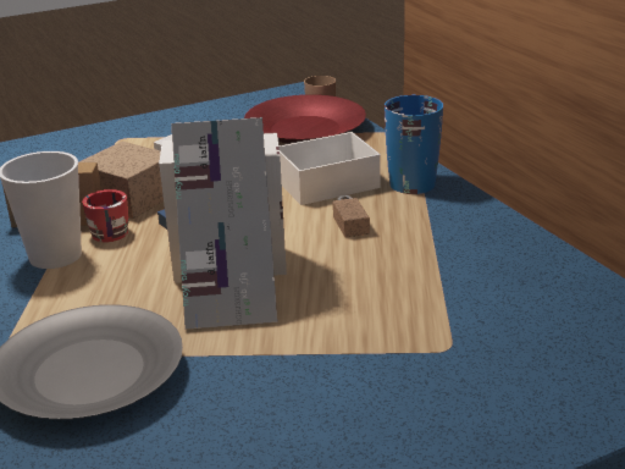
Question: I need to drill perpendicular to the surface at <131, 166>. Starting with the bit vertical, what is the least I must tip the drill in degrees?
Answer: approx. 0°

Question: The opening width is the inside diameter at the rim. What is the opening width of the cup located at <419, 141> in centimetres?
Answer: approx. 6.7 centimetres

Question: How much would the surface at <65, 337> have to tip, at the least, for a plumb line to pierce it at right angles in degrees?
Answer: approx. 25°

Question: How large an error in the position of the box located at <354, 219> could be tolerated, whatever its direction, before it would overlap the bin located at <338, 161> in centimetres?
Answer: approx. 4.7 centimetres

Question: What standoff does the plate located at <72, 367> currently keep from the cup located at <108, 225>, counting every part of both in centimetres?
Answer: approx. 16.1 centimetres

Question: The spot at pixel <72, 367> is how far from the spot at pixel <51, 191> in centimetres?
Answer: approx. 20.7 centimetres

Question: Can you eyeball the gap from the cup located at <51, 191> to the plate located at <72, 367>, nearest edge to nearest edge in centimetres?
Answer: approx. 11.9 centimetres

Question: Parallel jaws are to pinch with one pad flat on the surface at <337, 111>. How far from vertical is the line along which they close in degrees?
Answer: approx. 29°

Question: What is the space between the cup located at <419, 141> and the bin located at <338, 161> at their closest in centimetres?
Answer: approx. 0.9 centimetres

